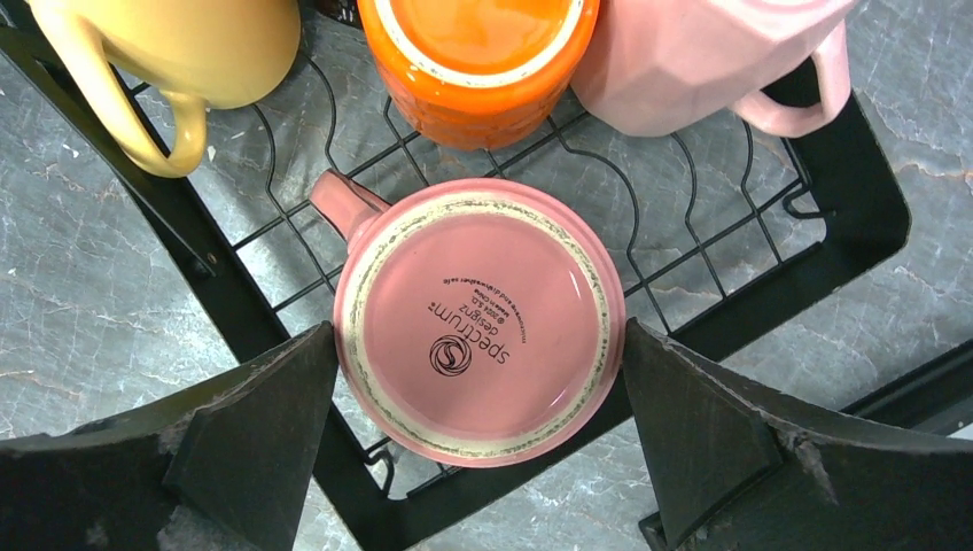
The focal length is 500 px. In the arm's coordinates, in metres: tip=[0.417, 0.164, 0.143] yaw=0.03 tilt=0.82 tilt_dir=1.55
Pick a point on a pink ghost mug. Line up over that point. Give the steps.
Pink ghost mug: at (481, 299)
Going straight down, the gripper lands at: (478, 333)
Offset right in the image ≈ 0.000 m
Offset up in the image ≈ 0.012 m
Image right, in the arm's axes = (cos(yaw), sin(yaw)) = (cos(0.03), sin(0.03)) = (1.000, 0.030)
Image up, in the arm's axes = (-sin(yaw), cos(yaw)) = (-0.030, 1.000)
Move = offset right × image right + offset up × image up = 0.000 × (1.000, 0.030) + 0.012 × (-0.030, 1.000) = (0.000, 0.012) m
New position = tip + move = (0.417, 0.164) + (0.000, 0.012) = (0.417, 0.176) m
Length of the move = √(0.000² + 0.012²) = 0.012 m
Lined up already (within 0.02 m)? 0.012 < 0.02, so yes
